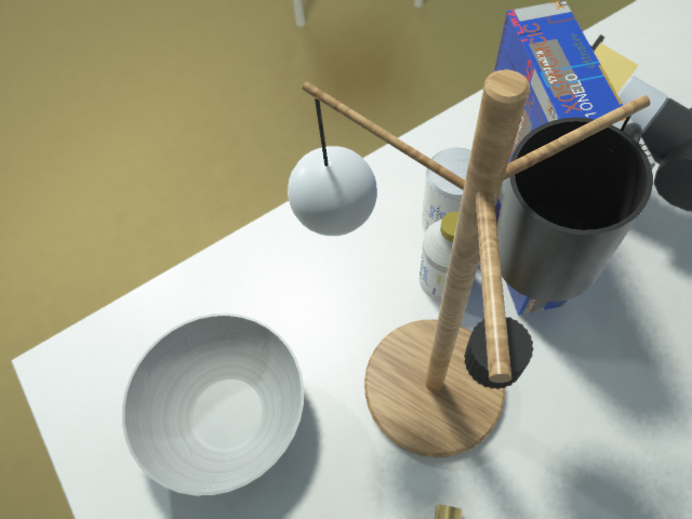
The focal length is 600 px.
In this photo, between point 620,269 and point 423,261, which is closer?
point 423,261

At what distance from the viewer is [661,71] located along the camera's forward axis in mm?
884

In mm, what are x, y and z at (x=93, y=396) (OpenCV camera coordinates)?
(-295, 160, 701)

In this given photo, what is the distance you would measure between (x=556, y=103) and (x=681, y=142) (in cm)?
21.3

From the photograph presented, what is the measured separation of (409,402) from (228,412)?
0.669 ft

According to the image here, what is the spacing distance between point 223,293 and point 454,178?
0.474 m

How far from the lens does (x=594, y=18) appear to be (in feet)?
6.005

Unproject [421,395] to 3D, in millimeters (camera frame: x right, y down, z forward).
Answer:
(83, 151, 665)

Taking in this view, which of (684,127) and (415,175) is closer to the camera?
(684,127)

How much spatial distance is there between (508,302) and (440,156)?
19.5 centimetres

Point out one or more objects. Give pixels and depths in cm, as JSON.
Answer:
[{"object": "mug", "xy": [572, 200], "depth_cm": 44.7}, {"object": "bowl", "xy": [212, 404], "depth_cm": 68.4}, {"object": "ball", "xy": [332, 191], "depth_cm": 41.4}]

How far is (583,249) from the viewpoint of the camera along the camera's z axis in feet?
1.163

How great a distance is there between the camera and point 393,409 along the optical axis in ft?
2.163

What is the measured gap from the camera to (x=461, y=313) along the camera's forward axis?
1.548 feet

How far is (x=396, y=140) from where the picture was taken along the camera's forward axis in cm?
34.7

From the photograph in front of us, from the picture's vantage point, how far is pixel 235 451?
2.154 ft

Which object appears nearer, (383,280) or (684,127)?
(684,127)

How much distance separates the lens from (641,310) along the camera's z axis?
0.711 metres
